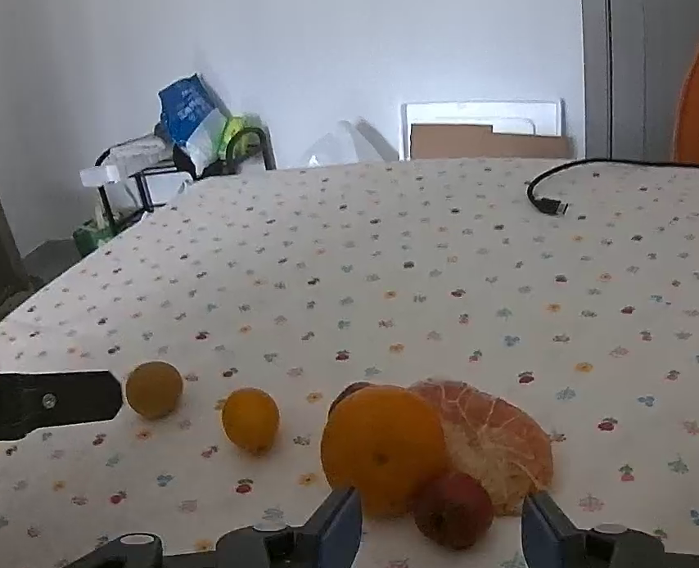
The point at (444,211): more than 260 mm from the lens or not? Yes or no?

Yes.

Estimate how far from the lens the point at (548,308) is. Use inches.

11.9 in.

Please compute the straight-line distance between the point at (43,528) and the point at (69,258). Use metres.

2.561 m.

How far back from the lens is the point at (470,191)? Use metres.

0.465 m.

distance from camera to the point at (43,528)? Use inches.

8.9 in.

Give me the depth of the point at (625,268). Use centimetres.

32.6 cm.

